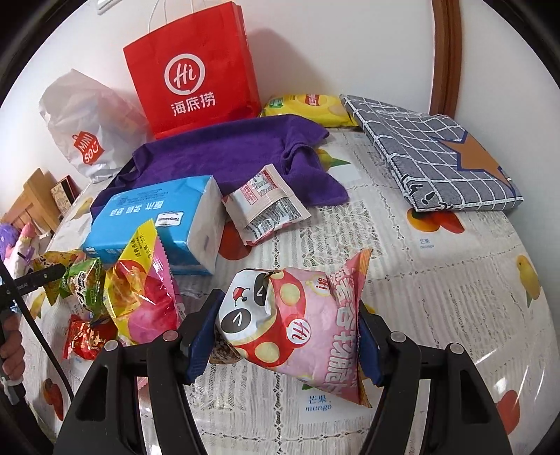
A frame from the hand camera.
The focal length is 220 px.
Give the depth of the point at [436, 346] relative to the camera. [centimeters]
12.1
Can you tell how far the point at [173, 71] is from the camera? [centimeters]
26.0
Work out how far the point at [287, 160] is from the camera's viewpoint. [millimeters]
240
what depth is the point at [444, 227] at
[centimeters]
19.2
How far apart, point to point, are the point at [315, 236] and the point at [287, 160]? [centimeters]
9.8
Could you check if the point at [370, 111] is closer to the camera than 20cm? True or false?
false
